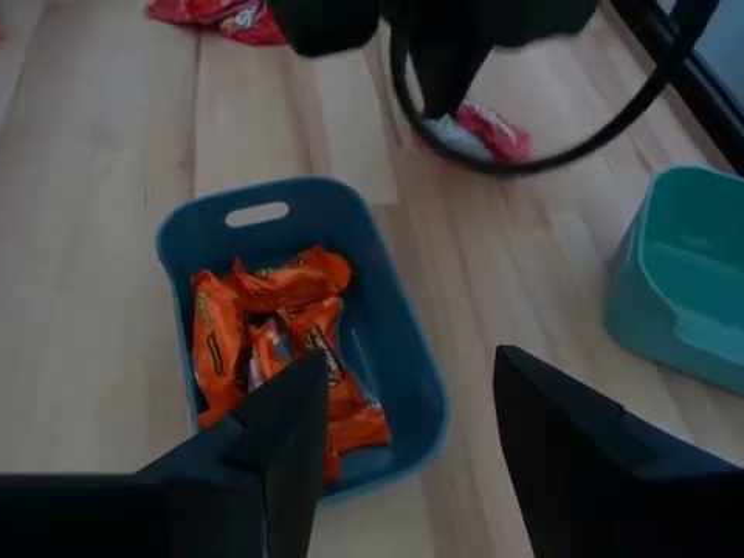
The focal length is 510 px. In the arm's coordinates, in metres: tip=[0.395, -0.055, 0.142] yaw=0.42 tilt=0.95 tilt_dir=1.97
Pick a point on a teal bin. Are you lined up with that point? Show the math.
Teal bin: at (724, 301)
Where the gripper would land if lowered straight down: (372, 478)
Error right in the picture ~ 0.218 m
Error up in the picture ~ 0.114 m
Picture right, in the arm's axes = (cos(yaw), sin(yaw)) = (cos(0.42), sin(0.42)) = (0.913, 0.408)
Picture up, in the arm's axes = (-sin(yaw), cos(yaw)) = (-0.408, 0.913)
Move = error right * picture right + error up * picture up = 0.218 * (0.913, 0.408) + 0.114 * (-0.408, 0.913) = (0.153, 0.193) m
Target = tip + move = (0.395, -0.055) + (0.153, 0.193) = (0.548, 0.138) m
Length of the move = sqrt(0.153**2 + 0.193**2) = 0.246 m
Lined up (within 0.02 m)? 0.246 >= 0.02, so no
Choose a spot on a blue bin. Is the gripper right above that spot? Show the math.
Blue bin: at (327, 219)
Where the gripper would land if lowered straight down: (372, 478)
Error right in the picture ~ -0.020 m
Error up in the picture ~ 0.138 m
Picture right, in the arm's axes = (cos(yaw), sin(yaw)) = (cos(0.42), sin(0.42)) = (0.913, 0.408)
Picture up, in the arm's axes = (-sin(yaw), cos(yaw)) = (-0.408, 0.913)
Move = error right * picture right + error up * picture up = -0.020 * (0.913, 0.408) + 0.138 * (-0.408, 0.913) = (-0.075, 0.118) m
Target = tip + move = (0.395, -0.055) + (-0.075, 0.118) = (0.320, 0.063) m
Length of the move = sqrt((-0.075)**2 + 0.118**2) = 0.140 m
Lined up (within 0.02 m)? 0.140 >= 0.02, so no
